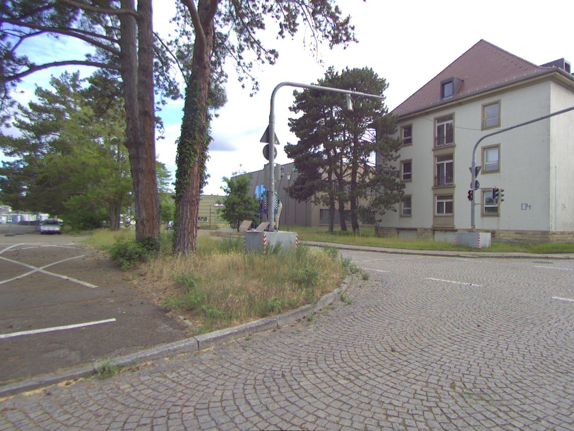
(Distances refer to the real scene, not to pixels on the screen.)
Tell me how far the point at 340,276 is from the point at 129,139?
7382 mm

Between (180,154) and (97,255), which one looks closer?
(180,154)

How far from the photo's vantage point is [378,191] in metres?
33.1

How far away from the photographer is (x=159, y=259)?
9700mm

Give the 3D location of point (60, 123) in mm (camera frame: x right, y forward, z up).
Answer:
(-25197, 39470, 9817)

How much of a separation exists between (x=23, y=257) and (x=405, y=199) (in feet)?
111

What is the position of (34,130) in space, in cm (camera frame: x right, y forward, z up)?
(-2821, 3965, 910)

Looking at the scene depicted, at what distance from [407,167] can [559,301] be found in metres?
35.1

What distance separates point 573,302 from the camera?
6607 millimetres

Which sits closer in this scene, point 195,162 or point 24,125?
point 195,162

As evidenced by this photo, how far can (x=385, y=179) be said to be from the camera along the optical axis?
32329 millimetres

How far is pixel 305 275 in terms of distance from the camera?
7602 millimetres

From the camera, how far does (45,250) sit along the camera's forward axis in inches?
504

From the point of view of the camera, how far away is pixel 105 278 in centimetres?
796

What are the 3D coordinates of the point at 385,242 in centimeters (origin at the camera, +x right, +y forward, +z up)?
(625, 2230, -162)

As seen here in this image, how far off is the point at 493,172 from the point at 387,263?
21.6 m

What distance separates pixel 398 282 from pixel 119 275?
6736mm

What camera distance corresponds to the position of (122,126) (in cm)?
1086

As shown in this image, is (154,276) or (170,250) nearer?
(154,276)

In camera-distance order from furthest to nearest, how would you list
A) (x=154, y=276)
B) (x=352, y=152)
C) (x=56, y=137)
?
(x=56, y=137) > (x=352, y=152) > (x=154, y=276)

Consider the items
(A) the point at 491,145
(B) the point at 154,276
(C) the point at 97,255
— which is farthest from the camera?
(A) the point at 491,145

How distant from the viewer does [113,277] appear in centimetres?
797

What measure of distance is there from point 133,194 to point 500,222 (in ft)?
91.8
